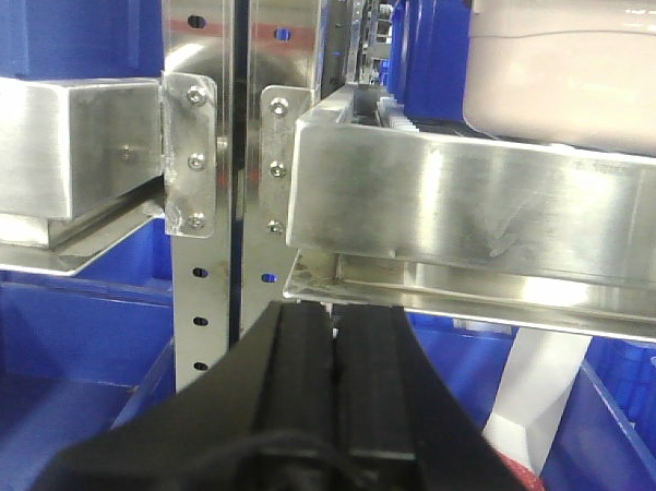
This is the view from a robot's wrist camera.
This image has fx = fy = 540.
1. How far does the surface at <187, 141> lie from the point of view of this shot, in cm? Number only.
38.8
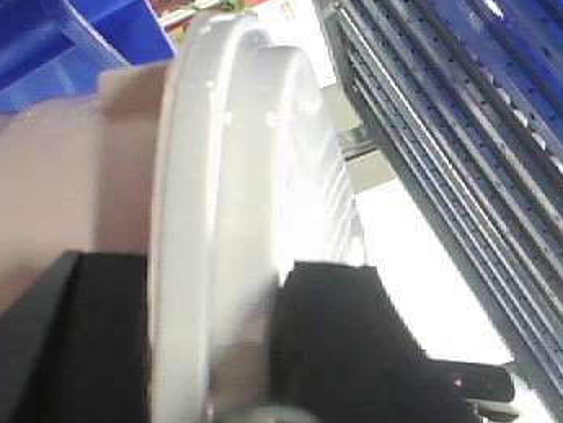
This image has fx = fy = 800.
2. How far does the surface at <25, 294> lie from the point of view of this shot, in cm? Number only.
9.9
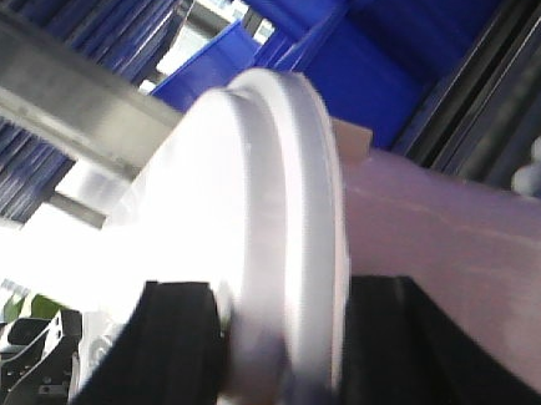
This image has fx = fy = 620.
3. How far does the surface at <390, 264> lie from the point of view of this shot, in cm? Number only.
14.3
